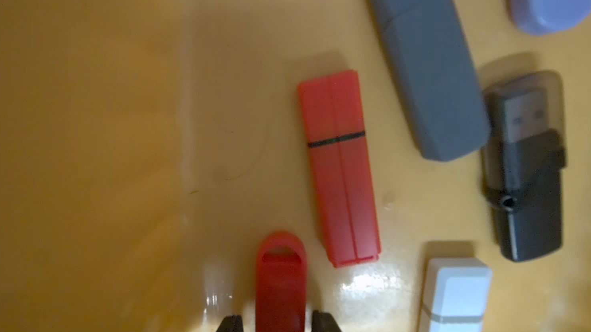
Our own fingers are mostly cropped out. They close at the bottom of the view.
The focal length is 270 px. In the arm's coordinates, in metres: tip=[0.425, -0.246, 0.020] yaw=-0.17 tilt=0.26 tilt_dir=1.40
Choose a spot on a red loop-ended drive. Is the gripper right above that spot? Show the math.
Red loop-ended drive: at (278, 305)
Spot straight below the gripper: (272, 325)
Gap right in the picture ≈ 0.002 m
Gap up in the picture ≈ 0.008 m
Picture right, in the arm's axes = (cos(yaw), sin(yaw)) = (cos(-0.17), sin(-0.17)) = (0.986, -0.169)
Picture up, in the arm's axes = (-sin(yaw), cos(yaw)) = (0.169, 0.986)
Move = gap right · picture right + gap up · picture up = 0.002 · (0.986, -0.169) + 0.008 · (0.169, 0.986) = (0.003, 0.008) m
Target = tip + move = (0.425, -0.246) + (0.003, 0.008) = (0.428, -0.238) m
Distance to move = √(0.003² + 0.008²) = 0.009 m
Lined up (within 0.02 m)? 0.009 < 0.02, so yes
